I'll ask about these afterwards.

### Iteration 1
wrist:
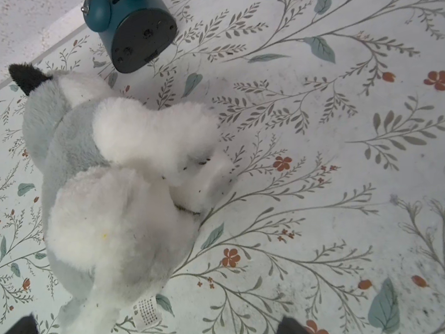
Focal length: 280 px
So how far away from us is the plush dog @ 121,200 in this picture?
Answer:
0.150 meters
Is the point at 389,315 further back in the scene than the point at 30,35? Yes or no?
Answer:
no
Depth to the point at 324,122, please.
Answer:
0.272 meters
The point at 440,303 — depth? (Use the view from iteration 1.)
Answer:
0.214 meters

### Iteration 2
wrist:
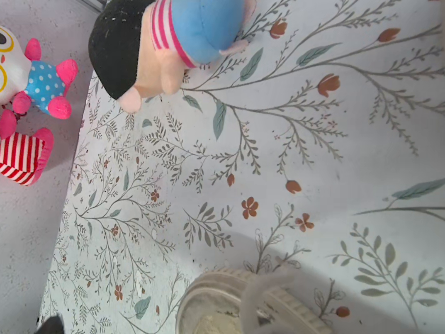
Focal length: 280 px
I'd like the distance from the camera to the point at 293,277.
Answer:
0.208 meters
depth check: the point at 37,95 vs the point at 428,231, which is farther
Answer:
the point at 37,95
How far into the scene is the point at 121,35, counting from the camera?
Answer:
0.271 meters

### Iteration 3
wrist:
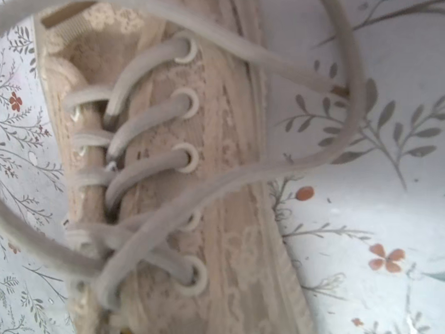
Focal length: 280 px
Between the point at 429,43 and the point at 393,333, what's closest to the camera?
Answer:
the point at 429,43
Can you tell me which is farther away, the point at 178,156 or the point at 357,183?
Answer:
the point at 357,183
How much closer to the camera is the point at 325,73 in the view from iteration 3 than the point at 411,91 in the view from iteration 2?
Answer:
0.077 meters
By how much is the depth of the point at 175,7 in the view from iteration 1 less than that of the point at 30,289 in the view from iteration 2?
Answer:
0.147 meters
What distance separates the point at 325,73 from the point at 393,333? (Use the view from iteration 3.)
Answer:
0.108 meters
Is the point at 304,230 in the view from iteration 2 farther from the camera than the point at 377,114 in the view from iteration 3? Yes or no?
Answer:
yes
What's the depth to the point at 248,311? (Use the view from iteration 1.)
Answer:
0.230 meters
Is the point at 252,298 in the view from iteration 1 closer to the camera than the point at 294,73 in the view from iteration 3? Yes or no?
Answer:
no
